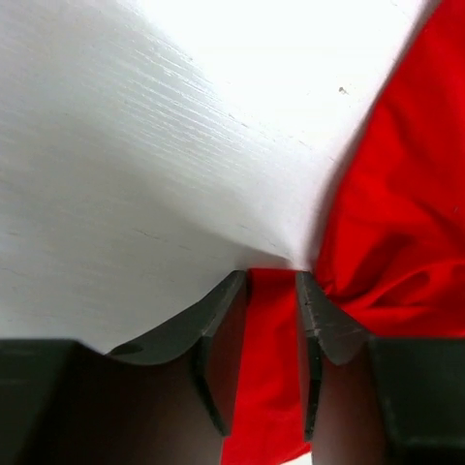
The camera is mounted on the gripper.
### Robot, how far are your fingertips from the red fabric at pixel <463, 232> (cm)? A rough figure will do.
My estimate: 8 cm.

